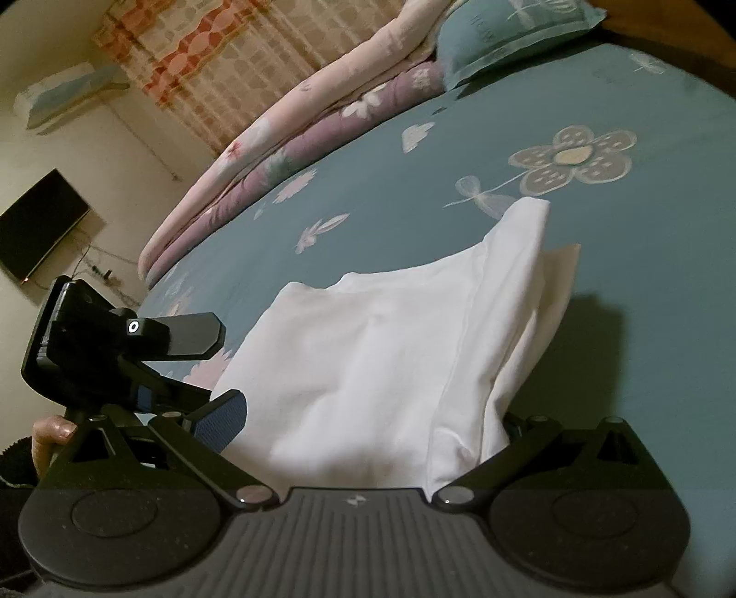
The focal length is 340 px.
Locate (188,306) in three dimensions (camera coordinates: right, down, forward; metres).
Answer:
(-0.418, -0.020, 0.777)

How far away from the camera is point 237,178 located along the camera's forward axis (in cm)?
105.6

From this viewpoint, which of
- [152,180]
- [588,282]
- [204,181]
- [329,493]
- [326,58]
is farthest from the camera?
[152,180]

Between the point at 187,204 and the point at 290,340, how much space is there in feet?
4.08

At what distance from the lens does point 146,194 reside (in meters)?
2.21

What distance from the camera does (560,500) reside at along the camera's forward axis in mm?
47

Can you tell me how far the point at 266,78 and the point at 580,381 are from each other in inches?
109.35

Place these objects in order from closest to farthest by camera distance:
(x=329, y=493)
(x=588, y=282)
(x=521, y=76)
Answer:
1. (x=329, y=493)
2. (x=588, y=282)
3. (x=521, y=76)

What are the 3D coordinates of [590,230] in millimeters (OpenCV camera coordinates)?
(188, -67, 219)

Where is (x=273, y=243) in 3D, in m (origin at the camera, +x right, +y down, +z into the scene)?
(-0.163, -0.141, 0.653)

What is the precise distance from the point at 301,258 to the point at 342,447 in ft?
1.35

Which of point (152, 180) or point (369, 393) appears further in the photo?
point (152, 180)

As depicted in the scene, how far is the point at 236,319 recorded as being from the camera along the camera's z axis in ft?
1.73

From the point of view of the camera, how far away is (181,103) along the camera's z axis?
7.261 feet

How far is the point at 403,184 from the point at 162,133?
3062mm

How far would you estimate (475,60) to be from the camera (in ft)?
1.77

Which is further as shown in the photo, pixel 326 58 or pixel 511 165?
pixel 326 58

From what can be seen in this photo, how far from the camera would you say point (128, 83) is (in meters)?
2.07

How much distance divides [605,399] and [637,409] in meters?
0.02

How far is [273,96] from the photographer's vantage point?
220.3 cm

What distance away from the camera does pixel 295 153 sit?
3.045 ft

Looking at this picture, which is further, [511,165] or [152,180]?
[152,180]

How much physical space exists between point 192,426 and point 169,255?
1.53m
